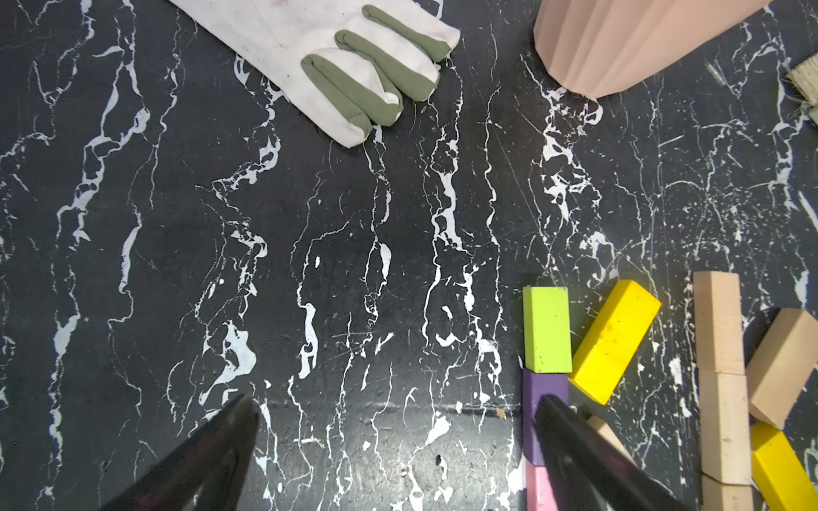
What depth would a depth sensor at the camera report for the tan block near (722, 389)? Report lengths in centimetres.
Its depth is about 22.3 centimetres.

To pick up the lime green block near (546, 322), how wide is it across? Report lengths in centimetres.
roughly 3.3 centimetres

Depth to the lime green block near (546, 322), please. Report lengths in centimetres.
Maybe 22.0 centimetres.

